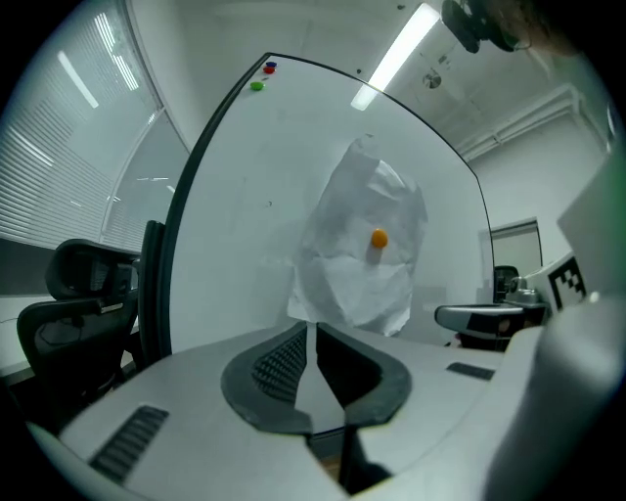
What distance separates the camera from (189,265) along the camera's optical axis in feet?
0.466

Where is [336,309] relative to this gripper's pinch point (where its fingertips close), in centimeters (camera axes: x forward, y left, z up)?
(7.4, -2.3, -2.4)

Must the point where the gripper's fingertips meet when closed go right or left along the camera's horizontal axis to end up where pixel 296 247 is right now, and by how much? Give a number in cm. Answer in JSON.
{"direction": "left", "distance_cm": 2.8}

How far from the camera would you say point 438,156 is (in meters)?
0.365

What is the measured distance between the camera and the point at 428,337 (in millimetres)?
239

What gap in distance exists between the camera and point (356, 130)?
24.7cm

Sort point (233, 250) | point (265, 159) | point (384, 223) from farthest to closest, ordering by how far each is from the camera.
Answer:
point (384, 223)
point (265, 159)
point (233, 250)

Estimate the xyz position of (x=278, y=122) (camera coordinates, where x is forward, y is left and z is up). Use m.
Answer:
(0.198, 0.058, 0.215)

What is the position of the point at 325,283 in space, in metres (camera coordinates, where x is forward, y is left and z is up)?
(0.185, -0.015, -0.041)

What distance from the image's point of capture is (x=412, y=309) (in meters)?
0.229

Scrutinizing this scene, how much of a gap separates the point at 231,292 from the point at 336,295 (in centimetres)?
13.0

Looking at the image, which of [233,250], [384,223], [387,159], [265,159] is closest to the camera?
[233,250]

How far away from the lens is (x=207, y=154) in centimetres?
16.0

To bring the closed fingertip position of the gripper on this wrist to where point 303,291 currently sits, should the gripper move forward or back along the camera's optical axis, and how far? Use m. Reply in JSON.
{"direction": "forward", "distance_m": 0.067}

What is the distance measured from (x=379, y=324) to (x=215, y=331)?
8.76 inches

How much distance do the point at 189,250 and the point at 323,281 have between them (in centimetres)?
16.8

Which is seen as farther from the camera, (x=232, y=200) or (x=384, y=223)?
(x=384, y=223)

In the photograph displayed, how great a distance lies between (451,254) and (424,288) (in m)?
0.156

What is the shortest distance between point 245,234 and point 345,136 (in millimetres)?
252

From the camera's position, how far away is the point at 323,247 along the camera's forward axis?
192 mm

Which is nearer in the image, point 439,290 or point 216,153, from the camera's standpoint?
point 216,153

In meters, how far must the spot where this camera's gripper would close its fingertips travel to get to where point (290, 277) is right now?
0.077

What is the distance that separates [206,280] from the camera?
0.480 ft

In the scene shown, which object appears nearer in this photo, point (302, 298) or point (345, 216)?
point (302, 298)

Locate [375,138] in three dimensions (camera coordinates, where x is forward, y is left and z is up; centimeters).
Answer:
(26.0, -13.4, 24.4)

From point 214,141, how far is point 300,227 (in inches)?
7.36

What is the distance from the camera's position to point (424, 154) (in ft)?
1.065
